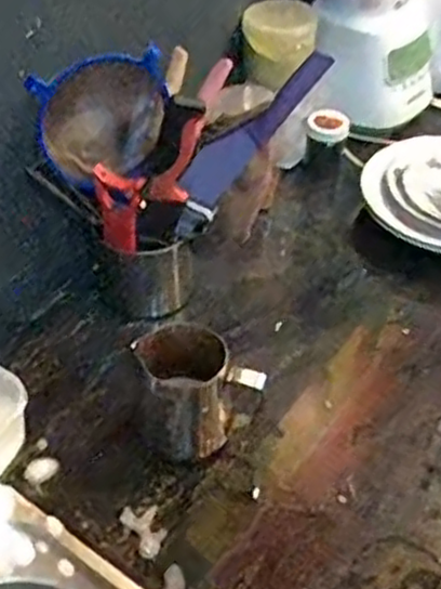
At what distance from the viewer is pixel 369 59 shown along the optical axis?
1.067 metres

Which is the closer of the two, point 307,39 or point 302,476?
point 302,476

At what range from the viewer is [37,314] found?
32.81 inches

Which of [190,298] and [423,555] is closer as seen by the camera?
[423,555]

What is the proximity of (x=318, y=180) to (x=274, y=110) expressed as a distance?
1.029ft

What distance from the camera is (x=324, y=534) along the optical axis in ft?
2.267

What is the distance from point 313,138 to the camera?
106.2cm

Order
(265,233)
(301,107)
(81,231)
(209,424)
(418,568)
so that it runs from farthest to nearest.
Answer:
1. (301,107)
2. (265,233)
3. (81,231)
4. (209,424)
5. (418,568)

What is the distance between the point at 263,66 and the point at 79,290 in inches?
15.05

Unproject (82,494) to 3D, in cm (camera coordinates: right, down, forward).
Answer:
(-13.0, 18.8, 72.5)

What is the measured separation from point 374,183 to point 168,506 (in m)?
0.489

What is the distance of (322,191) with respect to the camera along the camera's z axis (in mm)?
1101

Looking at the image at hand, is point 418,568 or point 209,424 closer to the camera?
point 418,568

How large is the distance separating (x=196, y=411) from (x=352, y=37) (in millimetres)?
582

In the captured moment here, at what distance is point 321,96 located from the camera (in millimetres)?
1143

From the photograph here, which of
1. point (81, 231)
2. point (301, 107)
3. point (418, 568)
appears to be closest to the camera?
point (418, 568)

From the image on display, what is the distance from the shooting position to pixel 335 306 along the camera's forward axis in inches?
37.76

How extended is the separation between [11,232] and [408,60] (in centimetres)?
63.9

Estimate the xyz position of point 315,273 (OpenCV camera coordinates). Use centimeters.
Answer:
(11.5, -2.6, 96.3)

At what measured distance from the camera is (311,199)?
3.632 ft

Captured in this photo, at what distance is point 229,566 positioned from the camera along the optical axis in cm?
66.6

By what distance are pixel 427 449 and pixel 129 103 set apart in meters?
0.449

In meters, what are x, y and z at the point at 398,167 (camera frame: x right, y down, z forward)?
(0.223, -0.160, 0.999)
